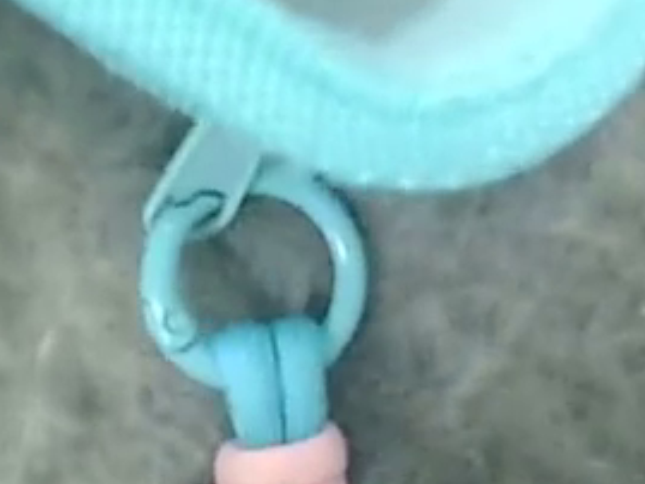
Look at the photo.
Q1. From this vantage point, how far off is the spot at 442,238? A rough figure will do.
A1. 12 cm

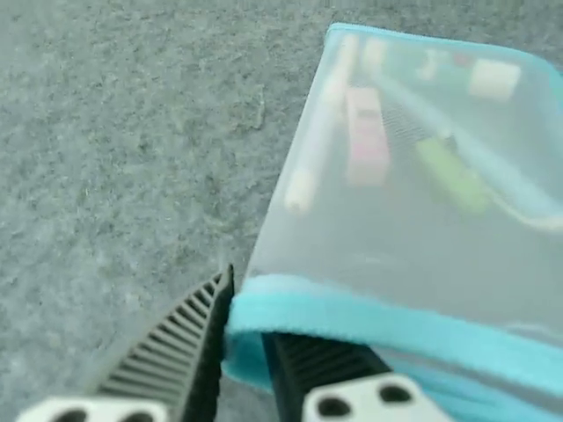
Q2. From this vantage point, how far off is the pouch at 396,220? A rough figure will do.
A2. 17 cm

